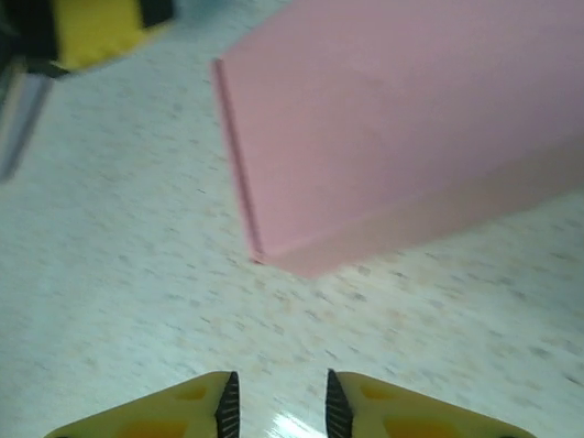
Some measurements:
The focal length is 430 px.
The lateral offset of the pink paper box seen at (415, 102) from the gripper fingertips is 4 cm right.
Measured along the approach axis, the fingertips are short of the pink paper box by 8 cm.
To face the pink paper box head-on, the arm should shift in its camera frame up.
